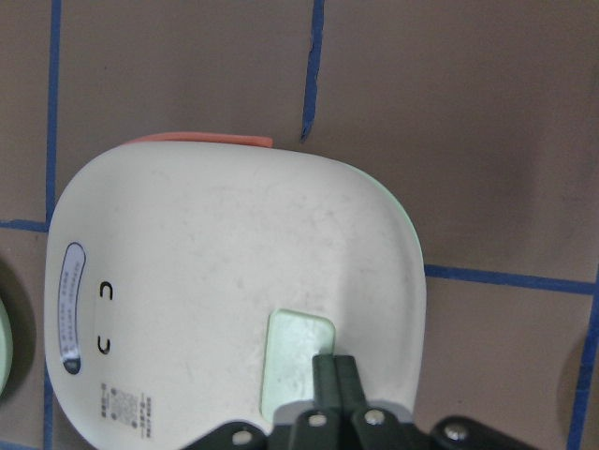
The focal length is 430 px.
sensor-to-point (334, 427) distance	10.8cm
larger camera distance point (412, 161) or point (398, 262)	point (412, 161)
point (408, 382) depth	17.3cm
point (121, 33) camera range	38.9cm
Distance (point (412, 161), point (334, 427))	28.0cm
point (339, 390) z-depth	12.3cm
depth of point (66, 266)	22.4cm
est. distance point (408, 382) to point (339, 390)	6.2cm
